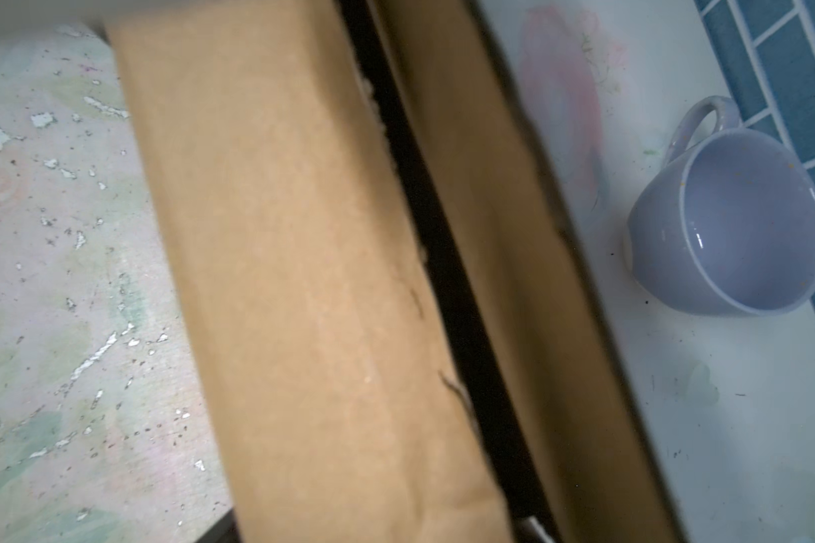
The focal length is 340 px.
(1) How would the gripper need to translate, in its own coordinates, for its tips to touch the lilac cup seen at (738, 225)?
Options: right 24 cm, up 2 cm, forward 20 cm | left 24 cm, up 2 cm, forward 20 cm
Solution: right 24 cm, up 2 cm, forward 20 cm
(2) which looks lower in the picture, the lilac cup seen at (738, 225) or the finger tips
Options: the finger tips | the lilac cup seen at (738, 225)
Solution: the finger tips
